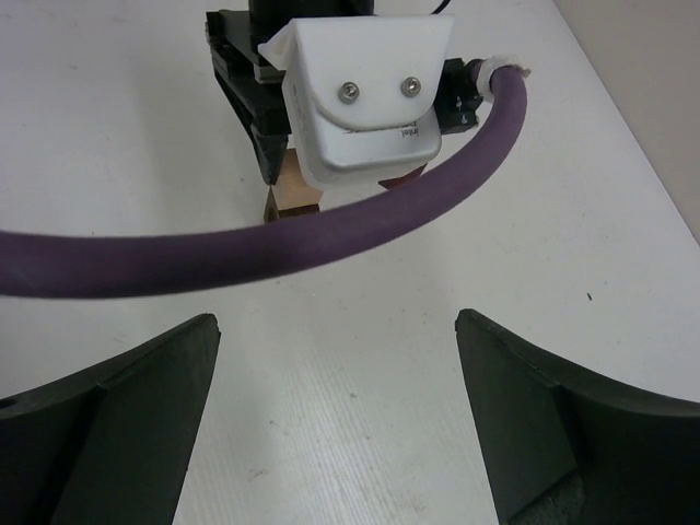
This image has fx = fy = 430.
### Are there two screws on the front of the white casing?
Yes, two screws are visible on it.

### How far are the tips of the gripper jaws from the spot at (293, 198)?
The gap between the jaw tips and the spot at (293, 198) is about 6.1 inches.

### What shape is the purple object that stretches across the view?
A long, curved tube

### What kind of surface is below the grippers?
A white, slightly marked flat surface

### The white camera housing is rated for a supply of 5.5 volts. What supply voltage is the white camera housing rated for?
5.5 volts

